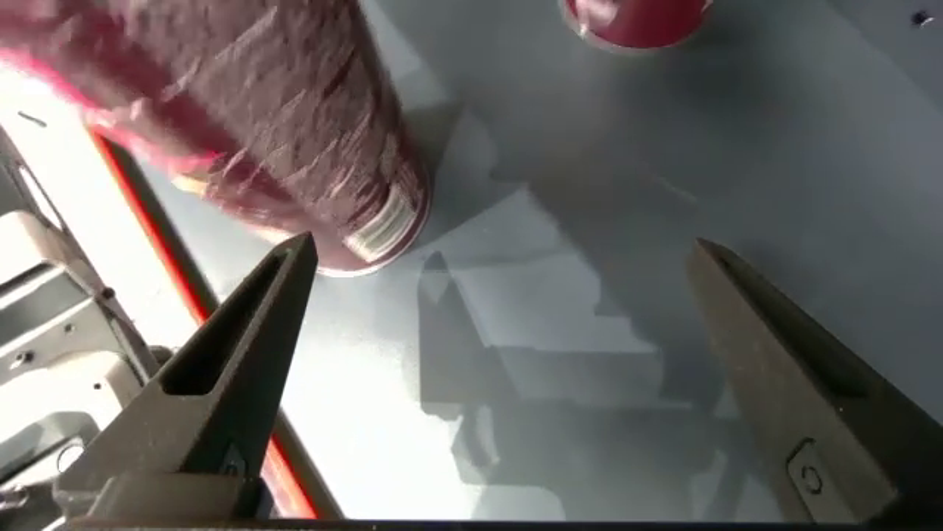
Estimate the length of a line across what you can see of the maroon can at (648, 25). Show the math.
True size ≈ 5.4 cm
Endpoints: (570, 25), (699, 25)
Apparent size = 699 − 570 = 129 px
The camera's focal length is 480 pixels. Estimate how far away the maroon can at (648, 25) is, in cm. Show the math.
Distance = focal length × true size / apparent size = 480 × 5.4 / 129 = 20.1 cm
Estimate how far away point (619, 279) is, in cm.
19.4
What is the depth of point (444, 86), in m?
0.218
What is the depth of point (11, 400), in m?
0.343
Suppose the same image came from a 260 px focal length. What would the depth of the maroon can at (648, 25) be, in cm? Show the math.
Distance = focal length × true size / apparent size = 260 × 5.4 / 129 = 10.9 cm
